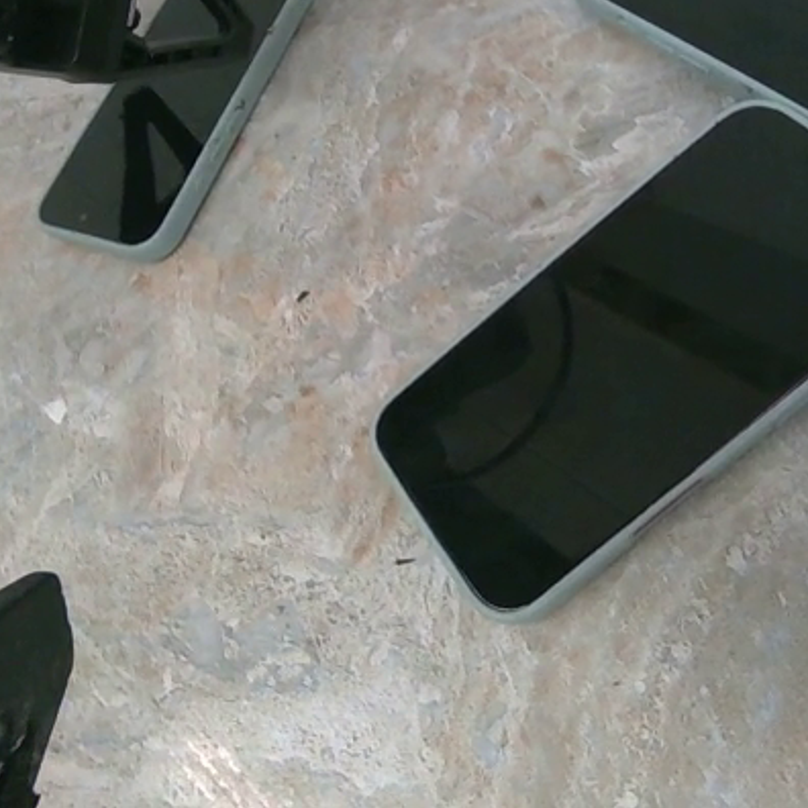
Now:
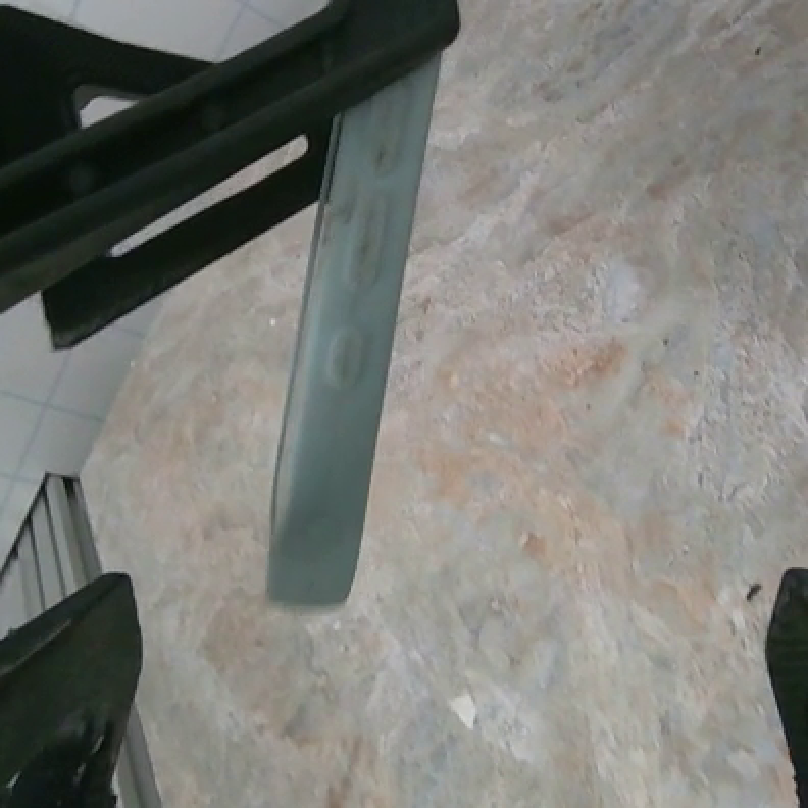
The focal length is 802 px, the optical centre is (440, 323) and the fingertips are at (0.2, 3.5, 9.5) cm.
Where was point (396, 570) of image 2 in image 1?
[8, 313]
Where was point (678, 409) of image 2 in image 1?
[276, 181]
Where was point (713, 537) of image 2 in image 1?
[282, 264]
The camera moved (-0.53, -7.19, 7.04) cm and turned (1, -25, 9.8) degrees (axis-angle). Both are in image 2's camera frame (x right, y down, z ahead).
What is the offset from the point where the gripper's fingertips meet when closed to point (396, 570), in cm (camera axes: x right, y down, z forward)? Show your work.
In image 1: (8, 313)
Lens distortion: small
Corrected for the turn = (8, 313) rotated by (-1, 25, -9.8) degrees = (397, 365)
Parallax in y = 365 − 570 = -205 px
Pixels from centre = 365 − 323 = 42 px
Depth = (focal length × move down − pixels from centre × move ahead) ÷ parallax = (802 × (-7.19) − 42 × 7.04) ÷ (-205) = (-5766.38 − 295.68) ÷ (-205) = -6062.06 ÷ (-205) = 29.6 cm
Right of the camera = (x − centre x) × depth ÷ focal length = (396 − 440) × 29.6 ÷ 802 = -1.6 cm
Down from the camera = (y − centre y) × depth ÷ focal length = (570 − 323) × 29.6 ÷ 802 = 9.1 cm
From the fingertips = (right, down, depth) − fingertips = (-1.6, 9.1, 29.6) − (0.2, 3.5, 9.5) = (-1.8, 5.6, 20.1) cm
Would closing now pinch that exact spot? no
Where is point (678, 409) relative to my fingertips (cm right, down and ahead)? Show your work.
In image 1: (276, 181)
Lens distortion: small
Corrected for the turn = (276, 181) rotated by (-1, 25, -9.8) degrees = (609, 195)
Parallax in y = 195 − 409 = -214 px
Pixels from centre = 195 − 323 = -128 px
Depth = (focal length × move down − pixels from centre × move ahead) ÷ parallax = (802 × (-7.19) − (-128) × 7.04) ÷ (-214) = (-5766.38 − (-901.12)) ÷ (-214) = -4865.26 ÷ (-214) = 22.7 cm
Right of the camera = (x − centre x) × depth ÷ focal length = (678 − 440) × 22.7 ÷ 802 = 6.7 cm
Down from the camera = (y − centre y) × depth ÷ focal length = (409 − 323) × 22.7 ÷ 802 = 2.4 cm
From the fingertips = (right, down, depth) − fingertips = (6.7, 2.4, 22.7) − (0.2, 3.5, 9.5) = (6.5, -1.1, 13.2) cm
Would closing now pinch that exact spot? no
